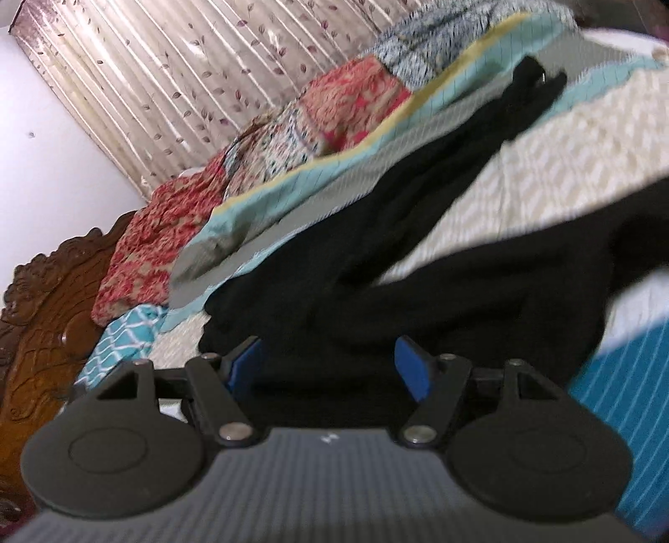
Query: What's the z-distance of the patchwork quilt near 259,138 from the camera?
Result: About 838 mm.
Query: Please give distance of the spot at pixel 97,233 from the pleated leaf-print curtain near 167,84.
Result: About 694 mm.
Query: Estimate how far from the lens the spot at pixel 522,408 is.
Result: About 57 mm.
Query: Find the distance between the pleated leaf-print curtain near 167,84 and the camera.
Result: About 1016 mm.
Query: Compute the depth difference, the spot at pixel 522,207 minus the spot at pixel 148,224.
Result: About -768 mm.
